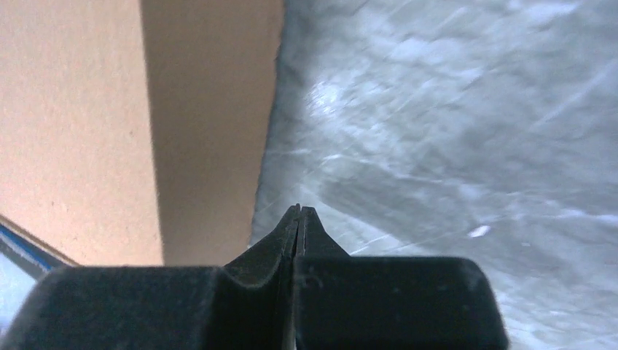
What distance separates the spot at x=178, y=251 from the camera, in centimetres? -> 13.8
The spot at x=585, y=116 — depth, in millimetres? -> 103
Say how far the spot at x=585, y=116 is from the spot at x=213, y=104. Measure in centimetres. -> 12.8
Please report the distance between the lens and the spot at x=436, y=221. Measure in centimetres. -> 14.1
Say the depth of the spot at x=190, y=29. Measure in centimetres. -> 9.7
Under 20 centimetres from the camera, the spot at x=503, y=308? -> Yes.
